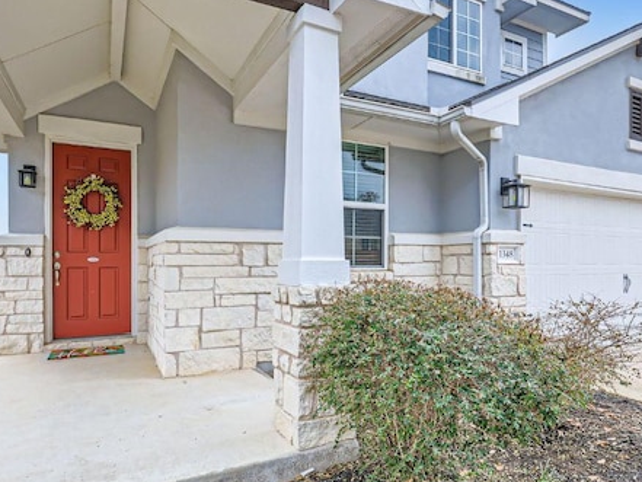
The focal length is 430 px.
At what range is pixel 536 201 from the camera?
215 inches

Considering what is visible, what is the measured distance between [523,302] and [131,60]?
5.19m

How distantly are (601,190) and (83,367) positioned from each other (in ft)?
21.8

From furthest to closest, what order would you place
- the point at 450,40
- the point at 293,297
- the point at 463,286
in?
the point at 450,40 → the point at 463,286 → the point at 293,297

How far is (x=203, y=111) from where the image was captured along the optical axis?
4.15 meters

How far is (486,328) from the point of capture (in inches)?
95.2

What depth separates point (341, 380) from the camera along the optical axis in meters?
2.30

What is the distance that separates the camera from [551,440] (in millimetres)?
2934

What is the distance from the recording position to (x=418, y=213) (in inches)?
213

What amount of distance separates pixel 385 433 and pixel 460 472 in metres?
0.62

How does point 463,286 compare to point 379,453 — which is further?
point 463,286

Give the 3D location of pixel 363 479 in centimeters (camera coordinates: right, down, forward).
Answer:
(24, 139, 242)

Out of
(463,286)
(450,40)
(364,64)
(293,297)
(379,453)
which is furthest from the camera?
(450,40)

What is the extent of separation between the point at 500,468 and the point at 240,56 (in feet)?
12.2

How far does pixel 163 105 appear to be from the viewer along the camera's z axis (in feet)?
15.7

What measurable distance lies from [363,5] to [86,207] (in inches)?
158

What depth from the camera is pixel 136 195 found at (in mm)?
5300

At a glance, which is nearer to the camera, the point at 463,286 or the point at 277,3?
the point at 277,3

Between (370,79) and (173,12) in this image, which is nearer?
(173,12)

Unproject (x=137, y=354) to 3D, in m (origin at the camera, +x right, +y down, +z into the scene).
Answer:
(-2.05, 1.28, 4.70)

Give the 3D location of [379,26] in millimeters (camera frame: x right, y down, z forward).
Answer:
(401, -1473, 3018)

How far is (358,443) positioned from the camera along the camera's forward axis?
2.57 metres

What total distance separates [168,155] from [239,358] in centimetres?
221
